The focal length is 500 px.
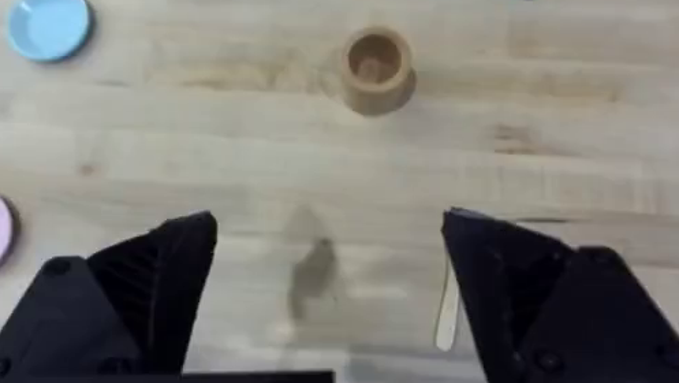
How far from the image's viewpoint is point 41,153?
449 millimetres

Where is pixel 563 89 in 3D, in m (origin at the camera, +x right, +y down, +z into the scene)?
(0.202, -0.092, 0.456)

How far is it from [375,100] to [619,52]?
23.7cm

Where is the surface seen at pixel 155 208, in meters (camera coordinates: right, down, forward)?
(-0.163, 0.015, 0.438)

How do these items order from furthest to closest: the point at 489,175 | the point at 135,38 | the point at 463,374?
the point at 135,38 → the point at 489,175 → the point at 463,374

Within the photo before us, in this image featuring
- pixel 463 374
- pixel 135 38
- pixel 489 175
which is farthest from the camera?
pixel 135 38

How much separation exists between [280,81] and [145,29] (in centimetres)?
14.2

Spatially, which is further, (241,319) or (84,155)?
(84,155)

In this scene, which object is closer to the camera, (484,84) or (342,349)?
(342,349)

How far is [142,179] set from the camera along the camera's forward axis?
0.443 metres

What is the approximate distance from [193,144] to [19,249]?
6.96 inches

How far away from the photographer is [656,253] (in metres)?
0.428

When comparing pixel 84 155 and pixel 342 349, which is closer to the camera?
pixel 342 349

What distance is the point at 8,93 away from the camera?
0.461 m

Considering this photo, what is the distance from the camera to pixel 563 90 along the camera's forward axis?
45.6 centimetres

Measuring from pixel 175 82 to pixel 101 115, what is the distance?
2.92 inches

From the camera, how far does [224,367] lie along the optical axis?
413 mm

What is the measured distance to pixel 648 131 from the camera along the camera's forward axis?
0.448 m

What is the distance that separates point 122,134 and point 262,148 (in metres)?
0.131

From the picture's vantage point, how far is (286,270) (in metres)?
0.427

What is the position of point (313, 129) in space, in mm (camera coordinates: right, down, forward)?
(-24, -56, 451)

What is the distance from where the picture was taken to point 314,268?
0.427 metres
